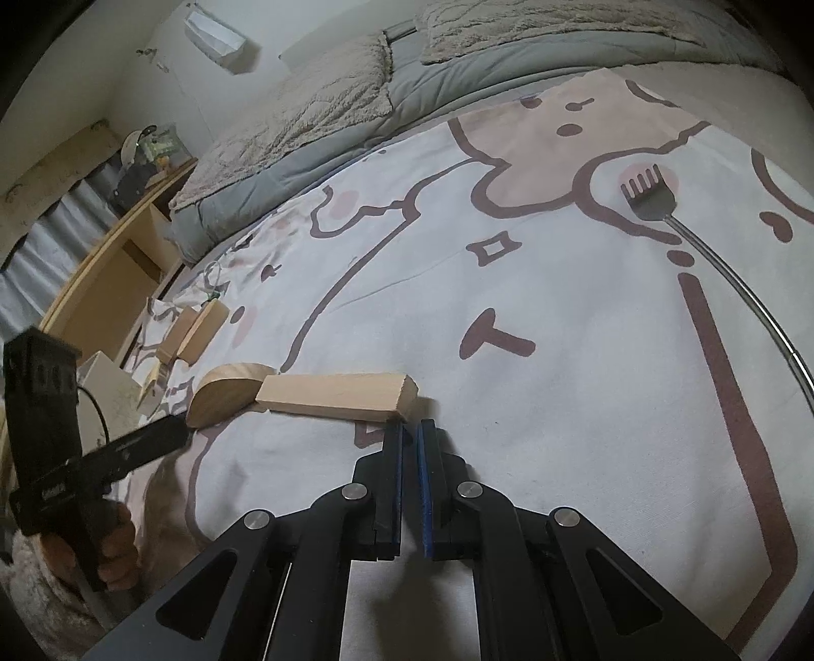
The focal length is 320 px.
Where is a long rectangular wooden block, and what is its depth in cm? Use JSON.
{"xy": [374, 398], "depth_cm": 12.2}
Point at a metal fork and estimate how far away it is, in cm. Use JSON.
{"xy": [648, 196], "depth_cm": 11.3}
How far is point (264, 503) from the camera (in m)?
0.13
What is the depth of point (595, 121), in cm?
18.7
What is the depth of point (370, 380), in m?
0.13
